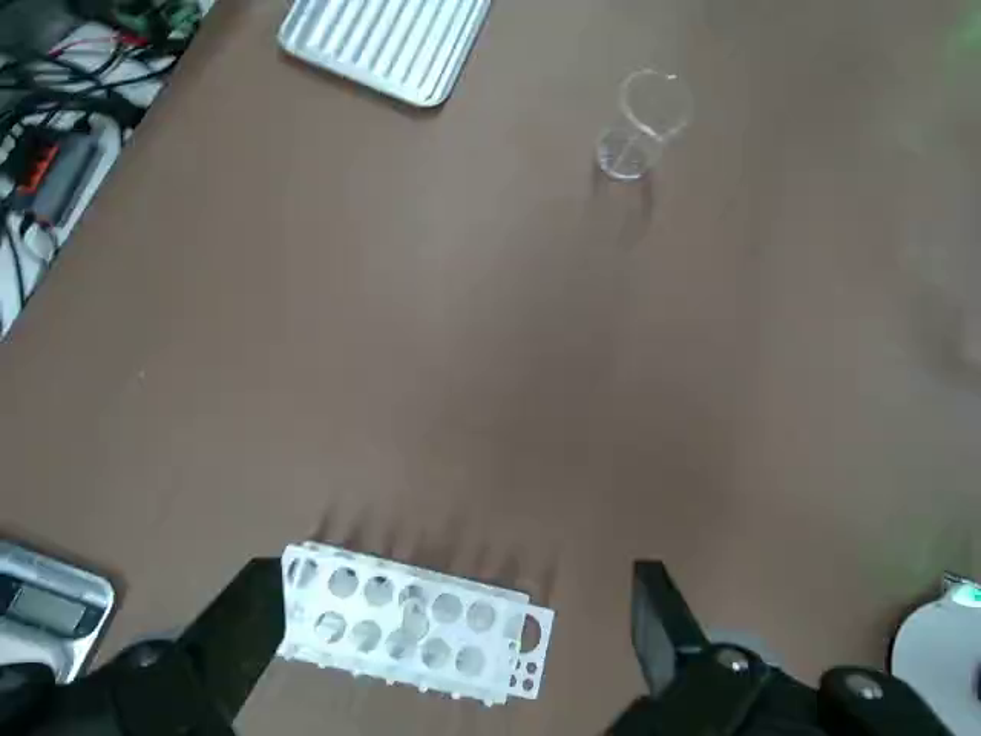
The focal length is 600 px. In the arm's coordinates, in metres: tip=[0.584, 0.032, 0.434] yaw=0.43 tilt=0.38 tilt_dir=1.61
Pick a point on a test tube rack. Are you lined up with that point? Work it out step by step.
Test tube rack: pixel (410, 620)
Going straight down, the gripper lands at: (424, 527)
Gap right in the image ≈ -0.012 m
Gap up in the image ≈ -0.069 m
Image right, in the arm's axes = (cos(yaw), sin(yaw)) = (cos(0.43), sin(0.43)) = (0.909, 0.417)
Image up, in the arm's axes = (-sin(yaw), cos(yaw)) = (-0.417, 0.909)
Move = gap right × image right + gap up × image up = -0.012 × (0.909, 0.417) + (-0.069) × (-0.417, 0.909) = (0.018, -0.068) m
Goal = tip + move = (0.584, 0.032) + (0.018, -0.068) = (0.602, -0.036) m
Distance to move = √(0.018² + (-0.068)²) = 0.070 m
Lined up (within 0.02 m)? 0.070 ≥ 0.02, so no
